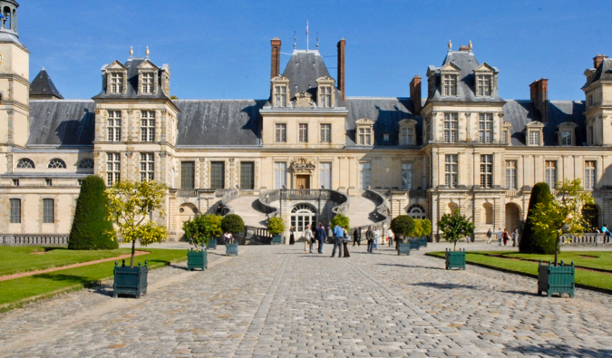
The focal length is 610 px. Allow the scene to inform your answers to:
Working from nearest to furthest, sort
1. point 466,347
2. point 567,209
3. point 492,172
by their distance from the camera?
point 466,347 < point 567,209 < point 492,172

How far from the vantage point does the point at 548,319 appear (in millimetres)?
10539

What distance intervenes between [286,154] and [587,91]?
2522cm

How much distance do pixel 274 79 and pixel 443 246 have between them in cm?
1958

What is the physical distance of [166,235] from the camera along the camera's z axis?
55.1 feet

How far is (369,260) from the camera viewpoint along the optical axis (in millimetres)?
24906

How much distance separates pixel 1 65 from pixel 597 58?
47.8m

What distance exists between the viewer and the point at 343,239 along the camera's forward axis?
26.2 meters

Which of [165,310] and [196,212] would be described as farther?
[196,212]

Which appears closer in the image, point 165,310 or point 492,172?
point 165,310

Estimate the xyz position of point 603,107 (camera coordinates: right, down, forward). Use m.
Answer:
(23.10, -5.56, 47.50)

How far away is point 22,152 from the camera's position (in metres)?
47.2

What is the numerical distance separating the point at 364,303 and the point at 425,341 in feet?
12.5

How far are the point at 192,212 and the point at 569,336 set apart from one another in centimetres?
4025

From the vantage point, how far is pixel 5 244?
33.3m

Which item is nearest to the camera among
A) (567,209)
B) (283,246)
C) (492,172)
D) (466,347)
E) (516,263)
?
(466,347)

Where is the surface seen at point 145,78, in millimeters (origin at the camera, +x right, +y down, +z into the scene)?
(-12048, -7556, 45906)

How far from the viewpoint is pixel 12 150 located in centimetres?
4675

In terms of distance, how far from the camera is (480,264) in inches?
891

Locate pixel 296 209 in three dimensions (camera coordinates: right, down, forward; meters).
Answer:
(-0.66, 2.26, 44.75)

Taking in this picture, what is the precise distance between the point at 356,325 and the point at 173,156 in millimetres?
40118

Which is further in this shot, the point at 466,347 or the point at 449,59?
the point at 449,59

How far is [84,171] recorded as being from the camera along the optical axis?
47469 millimetres
